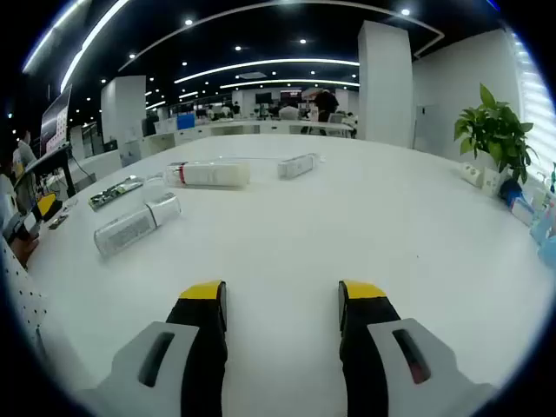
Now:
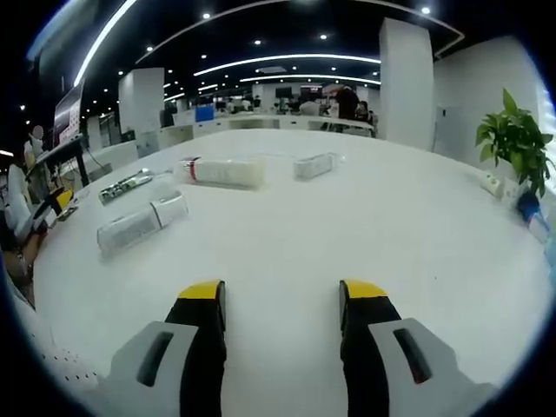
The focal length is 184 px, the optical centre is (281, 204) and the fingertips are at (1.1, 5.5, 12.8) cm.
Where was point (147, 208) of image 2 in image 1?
[142, 209]
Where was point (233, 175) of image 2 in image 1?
[221, 178]
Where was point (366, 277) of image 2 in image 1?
[363, 278]
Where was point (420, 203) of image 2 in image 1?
[402, 199]
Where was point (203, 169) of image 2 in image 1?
[192, 173]
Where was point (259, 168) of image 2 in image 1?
[245, 169]
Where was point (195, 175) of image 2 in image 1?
[184, 178]
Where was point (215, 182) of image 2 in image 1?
[204, 184]
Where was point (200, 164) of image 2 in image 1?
[189, 168]
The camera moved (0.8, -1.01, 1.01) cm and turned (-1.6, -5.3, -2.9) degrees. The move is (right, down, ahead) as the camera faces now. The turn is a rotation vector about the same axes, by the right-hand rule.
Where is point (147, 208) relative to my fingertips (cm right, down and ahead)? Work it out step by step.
Same point in image 1: (142, 209)
Lens distortion: too large to triangulate
Estimated depth ≈ 17.6 cm
Right of the camera ≈ -15.9 cm
Down from the camera ≈ 0.4 cm
From the fingertips = (right, down, depth) - fingertips = (-15.9, 0.4, 17.6) - (1.1, 5.5, 12.8) = (-17.0, -5.1, 4.8) cm
Is that point where the fingertips would close? no
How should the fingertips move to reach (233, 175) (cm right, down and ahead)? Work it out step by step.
Same point in image 1: (221, 178)
Lens distortion: small
Corrected for the turn = (221, 178) rotated by (1.6, 5.3, 2.9) degrees = (241, 171)
Parallax in x = 241 - 233 = 8 px, too small to triangulate
Estimated depth ≈ 27.8 cm
Right of the camera ≈ -7.5 cm
Down from the camera ≈ -4.5 cm
From the fingertips = (right, down, depth) - fingertips = (-7.5, -4.5, 27.8) - (1.1, 5.5, 12.8) = (-8.6, -10.0, 15.0) cm
Is that point where the fingertips would close? no
